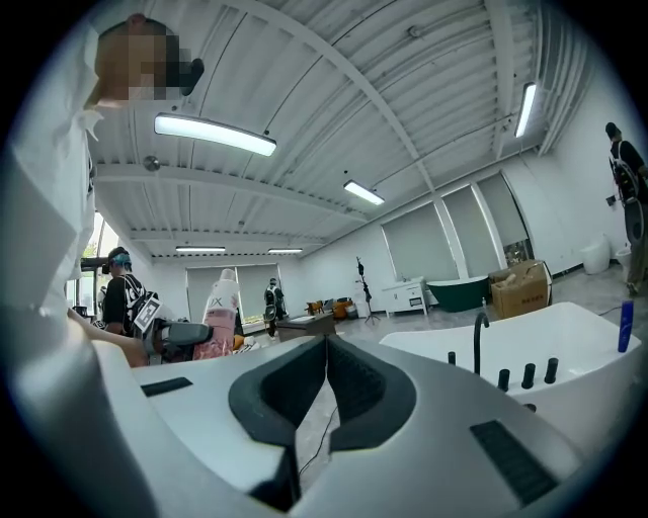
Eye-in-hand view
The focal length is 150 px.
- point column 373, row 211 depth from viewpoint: 4.28 meters
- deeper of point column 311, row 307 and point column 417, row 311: Point column 417, row 311
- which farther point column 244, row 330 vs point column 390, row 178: Point column 244, row 330
